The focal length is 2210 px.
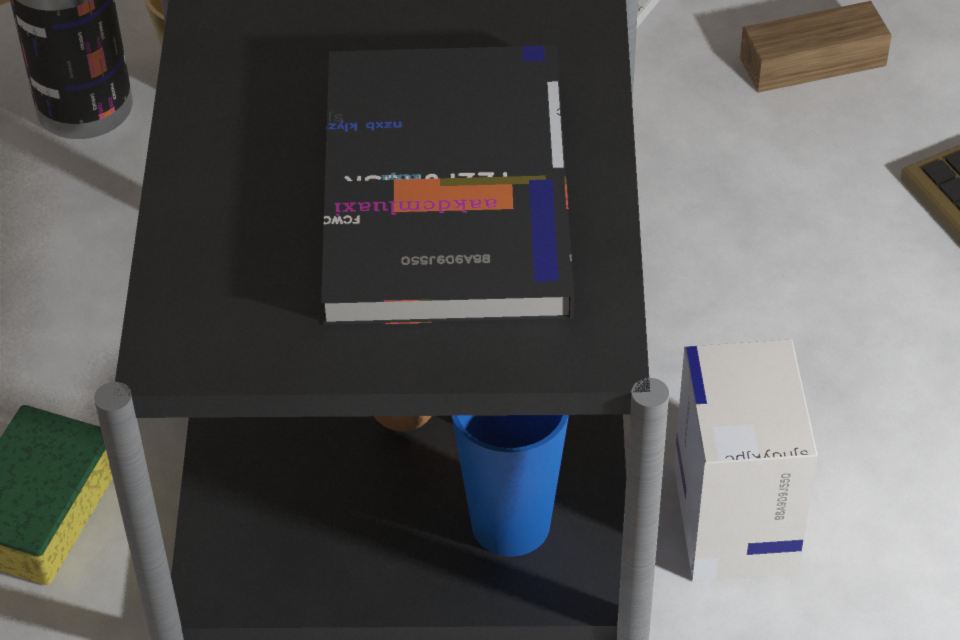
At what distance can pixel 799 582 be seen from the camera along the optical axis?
1.296 meters

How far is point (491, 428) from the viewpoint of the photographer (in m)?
1.273

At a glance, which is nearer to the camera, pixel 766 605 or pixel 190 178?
pixel 190 178

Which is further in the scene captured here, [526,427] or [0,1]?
[0,1]

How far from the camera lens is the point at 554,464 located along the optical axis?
123.1cm

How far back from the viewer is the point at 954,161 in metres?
1.496

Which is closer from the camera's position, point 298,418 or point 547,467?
point 547,467

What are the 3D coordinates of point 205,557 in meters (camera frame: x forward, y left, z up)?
(1.293, 0.161, -0.139)

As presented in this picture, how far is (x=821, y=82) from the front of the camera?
157.3 centimetres

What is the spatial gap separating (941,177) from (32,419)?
62.1 centimetres

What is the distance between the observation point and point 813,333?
1.421m

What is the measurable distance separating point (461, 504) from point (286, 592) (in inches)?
4.65

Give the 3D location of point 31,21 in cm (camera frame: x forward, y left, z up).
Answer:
(146.8, 29.9, 19.9)

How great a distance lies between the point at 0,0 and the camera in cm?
304.0

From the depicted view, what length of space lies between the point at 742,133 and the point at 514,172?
40.8 cm

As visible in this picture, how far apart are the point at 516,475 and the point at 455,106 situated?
0.206m

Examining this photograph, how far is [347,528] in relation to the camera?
130.5cm
